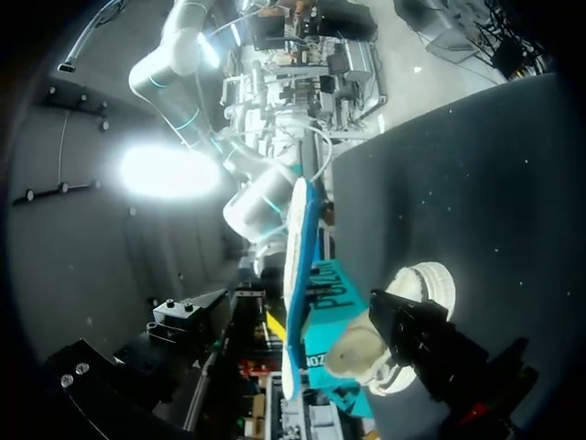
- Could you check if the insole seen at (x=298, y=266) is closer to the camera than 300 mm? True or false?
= true
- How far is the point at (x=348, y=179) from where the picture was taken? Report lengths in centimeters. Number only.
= 52.5
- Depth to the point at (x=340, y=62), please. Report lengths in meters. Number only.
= 1.270
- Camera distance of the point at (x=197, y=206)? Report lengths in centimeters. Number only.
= 400.6
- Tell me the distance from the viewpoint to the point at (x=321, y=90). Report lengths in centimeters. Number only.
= 183.5
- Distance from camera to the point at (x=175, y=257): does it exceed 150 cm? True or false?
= true
